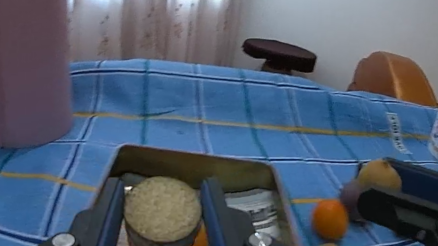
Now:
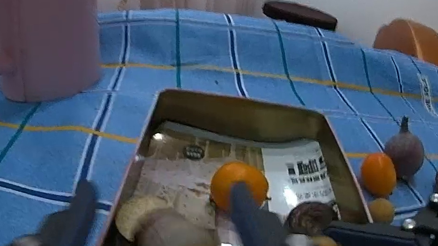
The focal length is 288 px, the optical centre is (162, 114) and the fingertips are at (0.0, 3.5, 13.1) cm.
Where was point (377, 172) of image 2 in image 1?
[327, 217]
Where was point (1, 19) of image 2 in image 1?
out of view
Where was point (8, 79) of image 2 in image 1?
out of view
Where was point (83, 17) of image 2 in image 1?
[56, 71]
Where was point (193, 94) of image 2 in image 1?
[150, 149]
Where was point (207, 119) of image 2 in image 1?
[164, 171]
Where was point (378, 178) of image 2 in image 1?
[328, 223]
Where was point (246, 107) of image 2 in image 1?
[200, 160]
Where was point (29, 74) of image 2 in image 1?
[7, 123]
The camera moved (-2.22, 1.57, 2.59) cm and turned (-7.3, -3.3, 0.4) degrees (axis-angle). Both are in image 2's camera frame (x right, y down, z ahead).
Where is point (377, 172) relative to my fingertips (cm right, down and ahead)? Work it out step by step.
Same point in image 1: (327, 217)
Lens distortion: too large to triangulate
Estimated depth ~ 19.2 cm
Right of the camera ~ 18.5 cm
Down from the camera ~ 5.0 cm
From the fingertips = (right, down, depth) - fingertips = (18.5, 5.0, 19.2) - (0.0, 3.5, 13.1) = (18.5, 1.5, 6.1) cm
Is that point where the fingertips would close? no
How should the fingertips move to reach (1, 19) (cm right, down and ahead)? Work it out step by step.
Same point in image 1: out of view, so can't triangulate
Estimated depth ~ 25.2 cm
Right of the camera ~ -16.6 cm
Down from the camera ~ -9.8 cm
From the fingertips = (right, down, depth) - fingertips = (-16.6, -9.8, 25.2) - (0.0, 3.5, 13.1) = (-16.6, -13.3, 12.1) cm
Is that point where the fingertips would close? no
